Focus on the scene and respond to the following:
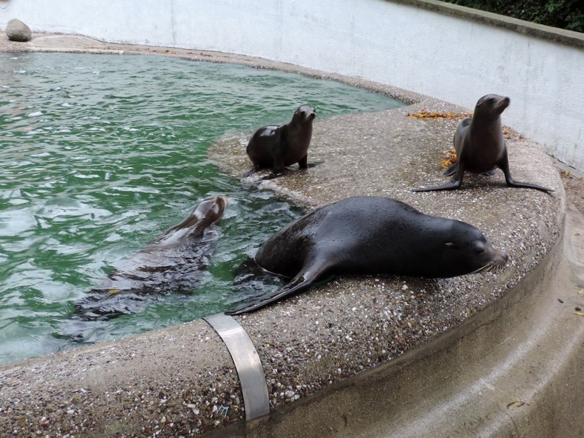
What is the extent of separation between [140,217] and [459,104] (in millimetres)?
6756

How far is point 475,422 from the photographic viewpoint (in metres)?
3.01

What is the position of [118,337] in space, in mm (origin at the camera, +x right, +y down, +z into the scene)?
(-884, 601, 3383)

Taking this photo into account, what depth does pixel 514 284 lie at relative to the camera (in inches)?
131

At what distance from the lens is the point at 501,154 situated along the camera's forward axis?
14.9ft

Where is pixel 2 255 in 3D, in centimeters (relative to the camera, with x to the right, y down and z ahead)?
(-190, 24, 439)

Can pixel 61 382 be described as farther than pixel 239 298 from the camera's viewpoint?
No

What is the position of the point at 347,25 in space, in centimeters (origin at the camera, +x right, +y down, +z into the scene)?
(109, -381, 1249)

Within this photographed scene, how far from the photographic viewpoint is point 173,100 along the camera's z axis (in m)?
9.02

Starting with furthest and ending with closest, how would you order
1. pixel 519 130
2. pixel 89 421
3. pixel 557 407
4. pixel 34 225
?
pixel 519 130, pixel 34 225, pixel 557 407, pixel 89 421

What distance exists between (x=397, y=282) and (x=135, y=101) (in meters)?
6.67

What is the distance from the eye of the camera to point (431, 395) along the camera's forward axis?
9.73 ft

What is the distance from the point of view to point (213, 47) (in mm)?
14998

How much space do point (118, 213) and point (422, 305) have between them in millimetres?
2973

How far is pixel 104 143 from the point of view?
22.7 ft

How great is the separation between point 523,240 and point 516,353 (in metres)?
0.63

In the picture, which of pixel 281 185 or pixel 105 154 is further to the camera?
pixel 105 154

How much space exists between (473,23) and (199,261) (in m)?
7.20

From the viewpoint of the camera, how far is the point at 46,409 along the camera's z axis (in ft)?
6.93

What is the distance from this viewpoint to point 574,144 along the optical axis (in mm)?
7937

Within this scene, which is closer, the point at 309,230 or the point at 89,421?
the point at 89,421

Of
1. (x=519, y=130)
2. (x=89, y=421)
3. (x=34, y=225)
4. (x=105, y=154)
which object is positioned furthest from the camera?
(x=519, y=130)

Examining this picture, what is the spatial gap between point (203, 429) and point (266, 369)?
12.1 inches
